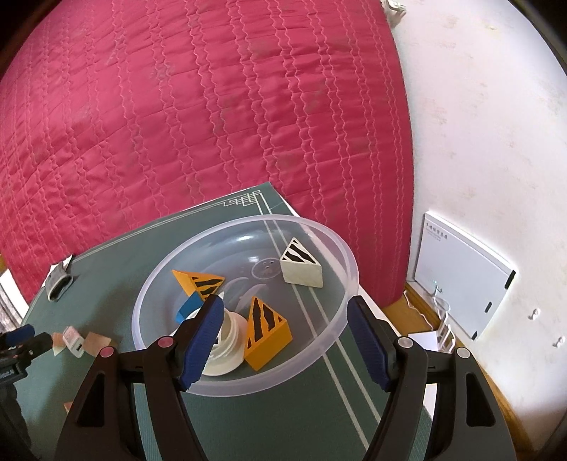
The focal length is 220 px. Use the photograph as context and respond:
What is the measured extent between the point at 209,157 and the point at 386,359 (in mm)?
514

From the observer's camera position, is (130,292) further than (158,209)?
No

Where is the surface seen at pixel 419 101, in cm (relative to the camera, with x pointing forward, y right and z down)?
(48.6, 42.4, -43.7)

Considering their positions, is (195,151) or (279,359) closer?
(279,359)

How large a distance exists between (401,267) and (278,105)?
774 mm

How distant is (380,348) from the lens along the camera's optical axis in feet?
0.23

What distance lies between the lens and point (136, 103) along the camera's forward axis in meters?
0.34

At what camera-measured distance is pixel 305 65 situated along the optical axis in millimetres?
410

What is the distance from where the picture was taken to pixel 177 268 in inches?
9.80

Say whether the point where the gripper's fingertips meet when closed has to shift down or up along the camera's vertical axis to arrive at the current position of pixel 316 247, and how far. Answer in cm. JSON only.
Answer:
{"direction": "up", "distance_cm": 2.8}

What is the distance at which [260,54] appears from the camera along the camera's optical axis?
1.228 feet

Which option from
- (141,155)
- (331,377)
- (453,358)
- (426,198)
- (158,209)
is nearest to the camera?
(453,358)

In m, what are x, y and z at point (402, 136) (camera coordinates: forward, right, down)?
(0.559, 0.373, -0.326)

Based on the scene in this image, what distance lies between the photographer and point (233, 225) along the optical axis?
0.941 ft

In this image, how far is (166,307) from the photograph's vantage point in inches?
8.22

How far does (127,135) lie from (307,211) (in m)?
0.51

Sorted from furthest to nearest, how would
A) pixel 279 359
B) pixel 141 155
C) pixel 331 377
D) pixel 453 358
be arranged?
pixel 141 155 → pixel 279 359 → pixel 331 377 → pixel 453 358

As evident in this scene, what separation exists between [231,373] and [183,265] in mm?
157

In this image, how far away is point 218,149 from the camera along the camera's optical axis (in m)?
0.47

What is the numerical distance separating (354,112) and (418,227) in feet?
1.63

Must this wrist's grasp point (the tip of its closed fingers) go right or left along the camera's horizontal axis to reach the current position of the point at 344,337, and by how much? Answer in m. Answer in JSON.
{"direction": "right", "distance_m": 0.047}

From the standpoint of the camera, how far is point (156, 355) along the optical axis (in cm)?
6.1

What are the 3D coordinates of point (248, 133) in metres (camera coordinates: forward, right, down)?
(0.465, -0.084, -0.251)

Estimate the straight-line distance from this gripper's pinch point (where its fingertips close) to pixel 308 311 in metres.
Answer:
0.07

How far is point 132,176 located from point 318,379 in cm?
55.8

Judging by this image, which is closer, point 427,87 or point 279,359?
point 279,359

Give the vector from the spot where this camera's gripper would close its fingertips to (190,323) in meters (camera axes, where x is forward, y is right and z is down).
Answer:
(-0.044, -0.042, 0.000)
